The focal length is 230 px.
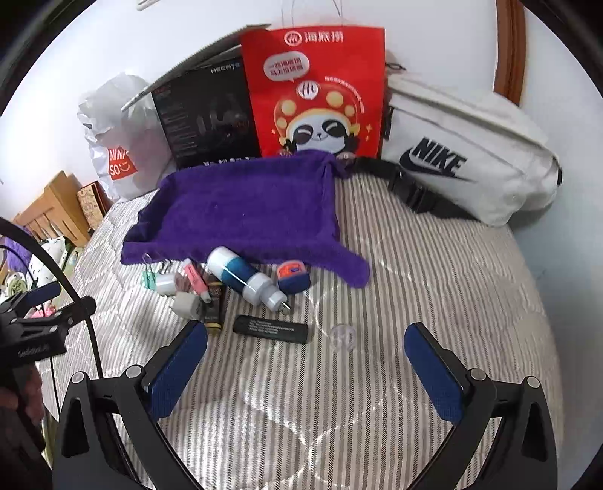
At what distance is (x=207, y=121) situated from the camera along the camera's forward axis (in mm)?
370

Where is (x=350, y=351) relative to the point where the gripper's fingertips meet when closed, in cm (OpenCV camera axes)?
(4.3, 5.9, 8.7)

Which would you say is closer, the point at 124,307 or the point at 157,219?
the point at 124,307

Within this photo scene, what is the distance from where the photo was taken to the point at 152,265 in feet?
1.011

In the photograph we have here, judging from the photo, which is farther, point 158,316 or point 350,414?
point 158,316

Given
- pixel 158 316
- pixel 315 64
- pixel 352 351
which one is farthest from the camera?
pixel 315 64

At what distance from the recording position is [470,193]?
0.290 metres

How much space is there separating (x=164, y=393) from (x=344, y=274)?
0.740 feet

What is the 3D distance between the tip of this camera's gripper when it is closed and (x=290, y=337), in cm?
10.3

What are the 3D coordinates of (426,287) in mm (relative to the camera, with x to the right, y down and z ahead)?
(145, 38, 251)

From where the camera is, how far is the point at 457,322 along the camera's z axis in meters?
0.219

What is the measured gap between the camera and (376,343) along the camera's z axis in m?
0.218

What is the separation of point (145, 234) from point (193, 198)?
11.8cm

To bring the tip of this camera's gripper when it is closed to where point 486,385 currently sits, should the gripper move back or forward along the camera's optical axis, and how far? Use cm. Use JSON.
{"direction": "back", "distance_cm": 7.7}

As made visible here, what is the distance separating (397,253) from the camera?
11.33 inches

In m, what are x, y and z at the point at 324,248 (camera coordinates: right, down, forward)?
(0.020, -0.009, 0.258)

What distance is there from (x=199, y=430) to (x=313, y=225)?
293 mm

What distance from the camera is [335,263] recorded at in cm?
26.4

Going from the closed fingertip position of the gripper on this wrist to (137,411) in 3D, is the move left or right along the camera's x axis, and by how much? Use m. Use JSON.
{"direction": "left", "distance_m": 0.051}

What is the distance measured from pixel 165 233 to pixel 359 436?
0.400 metres

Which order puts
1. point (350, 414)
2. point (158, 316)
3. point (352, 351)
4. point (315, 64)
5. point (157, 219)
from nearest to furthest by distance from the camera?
point (350, 414)
point (352, 351)
point (158, 316)
point (315, 64)
point (157, 219)

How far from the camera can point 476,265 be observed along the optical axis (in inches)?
10.35

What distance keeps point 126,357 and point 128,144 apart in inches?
15.40

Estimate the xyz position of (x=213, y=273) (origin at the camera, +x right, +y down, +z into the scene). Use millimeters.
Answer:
(-109, 21, 256)

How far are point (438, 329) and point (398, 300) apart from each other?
0.058 meters

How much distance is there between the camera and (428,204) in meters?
0.319

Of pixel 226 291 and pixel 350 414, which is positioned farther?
pixel 226 291
